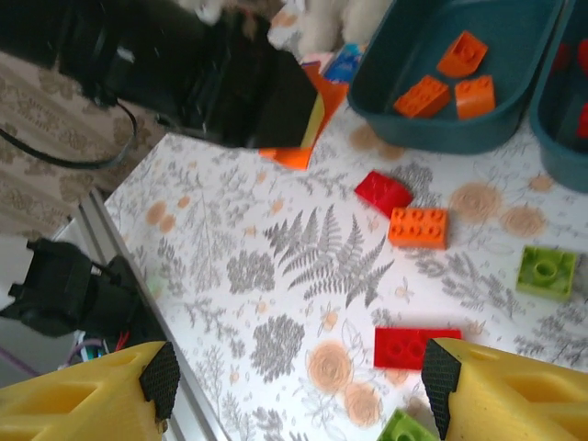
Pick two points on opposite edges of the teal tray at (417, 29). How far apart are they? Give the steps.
Real size ≈ 15.7 cm
Opposite edges: (355, 77), (535, 77)
Apparent size = 535 − 355 = 180 px
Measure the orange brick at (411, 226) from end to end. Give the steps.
Real size ≈ 4.9 cm
Opposite edges: (389, 225), (448, 229)
Apparent size = √((448 − 389)² + (229 − 225)²) = 59 px
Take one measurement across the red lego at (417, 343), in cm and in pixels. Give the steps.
Real size ≈ 2.9 cm
Opposite edges: (417, 369), (418, 328)
Apparent size = √((418 − 417)² + (369 − 328)²) = 41 px
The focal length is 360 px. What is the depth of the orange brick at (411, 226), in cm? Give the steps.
Distance from the camera = focal length × real size ÷ apparent size = 360 × 4.9 ÷ 59 = 29.9 cm
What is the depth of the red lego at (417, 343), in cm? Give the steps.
Distance from the camera = focal length × real size ÷ apparent size = 360 × 2.9 ÷ 41 = 25.5 cm
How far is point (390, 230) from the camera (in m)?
0.32
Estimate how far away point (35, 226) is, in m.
0.65
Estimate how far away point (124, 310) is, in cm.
43.4
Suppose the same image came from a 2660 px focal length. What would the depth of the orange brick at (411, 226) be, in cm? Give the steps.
Distance from the camera = focal length × real size ÷ apparent size = 2660 × 4.9 ÷ 59 = 220.9 cm
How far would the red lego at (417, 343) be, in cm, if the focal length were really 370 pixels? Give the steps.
Distance from the camera = focal length × real size ÷ apparent size = 370 × 2.9 ÷ 41 = 26.2 cm
